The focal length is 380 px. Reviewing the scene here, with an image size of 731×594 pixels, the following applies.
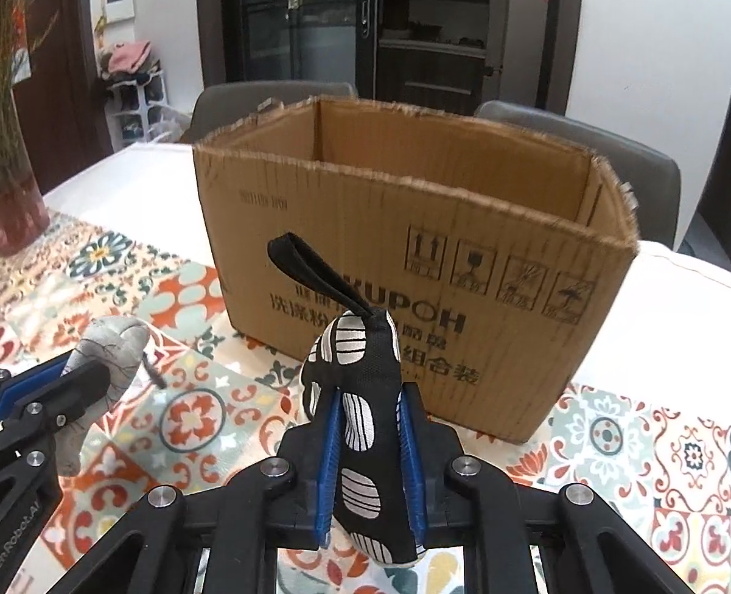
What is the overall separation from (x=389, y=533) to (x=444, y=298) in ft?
0.337

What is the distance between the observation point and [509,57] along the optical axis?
3.718 ft

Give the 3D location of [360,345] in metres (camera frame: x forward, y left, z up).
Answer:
(0.102, 0.001, -0.013)

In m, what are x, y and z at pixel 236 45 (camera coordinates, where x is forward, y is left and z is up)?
(1.387, 0.603, 1.171)

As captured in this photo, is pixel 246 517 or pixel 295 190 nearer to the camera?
pixel 246 517

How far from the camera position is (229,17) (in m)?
1.291

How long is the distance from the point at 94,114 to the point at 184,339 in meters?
1.964

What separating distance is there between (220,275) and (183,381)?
8.5 centimetres

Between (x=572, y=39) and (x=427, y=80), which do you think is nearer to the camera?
(x=572, y=39)

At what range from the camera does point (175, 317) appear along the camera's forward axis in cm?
29.7

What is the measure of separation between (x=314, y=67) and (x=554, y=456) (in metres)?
1.614

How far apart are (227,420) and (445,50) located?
3231mm

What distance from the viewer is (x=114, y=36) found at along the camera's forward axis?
4.221ft

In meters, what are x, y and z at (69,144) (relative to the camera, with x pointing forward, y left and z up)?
(1.374, 1.535, 0.789)

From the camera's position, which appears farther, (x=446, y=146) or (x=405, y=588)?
(x=446, y=146)

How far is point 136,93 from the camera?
138.6 cm

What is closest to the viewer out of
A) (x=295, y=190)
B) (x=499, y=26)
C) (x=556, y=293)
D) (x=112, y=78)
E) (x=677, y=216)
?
(x=556, y=293)

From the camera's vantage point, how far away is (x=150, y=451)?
20.4 cm

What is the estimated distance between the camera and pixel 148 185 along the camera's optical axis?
1.709 ft

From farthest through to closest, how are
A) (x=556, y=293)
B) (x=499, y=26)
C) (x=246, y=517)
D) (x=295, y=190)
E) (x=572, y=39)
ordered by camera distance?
(x=499, y=26) → (x=572, y=39) → (x=295, y=190) → (x=556, y=293) → (x=246, y=517)

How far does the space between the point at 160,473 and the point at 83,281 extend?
10.55 inches

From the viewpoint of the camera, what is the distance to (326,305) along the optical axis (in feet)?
0.679

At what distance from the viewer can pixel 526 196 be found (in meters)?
0.254
